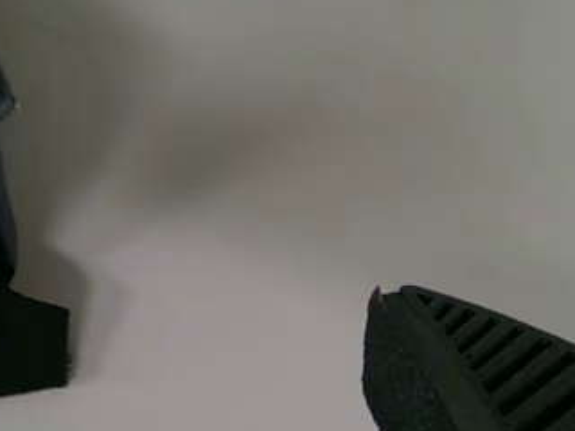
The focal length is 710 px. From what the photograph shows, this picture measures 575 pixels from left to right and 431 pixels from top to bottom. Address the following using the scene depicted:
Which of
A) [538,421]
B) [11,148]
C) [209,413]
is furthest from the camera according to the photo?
[11,148]

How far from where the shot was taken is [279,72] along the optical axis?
26.2 cm

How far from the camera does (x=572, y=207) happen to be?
0.239 m

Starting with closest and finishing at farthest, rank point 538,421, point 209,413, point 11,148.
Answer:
point 538,421 < point 209,413 < point 11,148

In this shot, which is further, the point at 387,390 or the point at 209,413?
the point at 209,413

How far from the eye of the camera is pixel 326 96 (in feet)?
0.845

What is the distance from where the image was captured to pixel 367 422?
0.224 meters

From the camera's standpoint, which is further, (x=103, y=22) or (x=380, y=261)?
(x=103, y=22)

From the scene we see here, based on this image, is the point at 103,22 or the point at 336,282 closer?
the point at 336,282

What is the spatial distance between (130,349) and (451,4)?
0.540 ft

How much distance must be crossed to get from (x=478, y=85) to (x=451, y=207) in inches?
1.74

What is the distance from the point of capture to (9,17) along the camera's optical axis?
11.05 inches

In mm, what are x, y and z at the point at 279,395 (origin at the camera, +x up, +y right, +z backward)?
(-59, -3, -229)

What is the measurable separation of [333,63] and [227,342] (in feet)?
0.347

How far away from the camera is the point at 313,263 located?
0.240 meters

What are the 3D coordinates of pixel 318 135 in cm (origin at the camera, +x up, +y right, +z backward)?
(2.8, 1.0, -25.4)

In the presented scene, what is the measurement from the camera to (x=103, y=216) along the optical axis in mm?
252

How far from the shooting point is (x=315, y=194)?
0.247 meters

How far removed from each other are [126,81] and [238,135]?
50 mm

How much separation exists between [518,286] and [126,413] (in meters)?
0.133

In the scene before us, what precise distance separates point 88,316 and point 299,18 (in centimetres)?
13.3

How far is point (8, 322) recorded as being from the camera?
0.777 feet

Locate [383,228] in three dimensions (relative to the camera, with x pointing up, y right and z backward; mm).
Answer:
(-5, 31, -242)
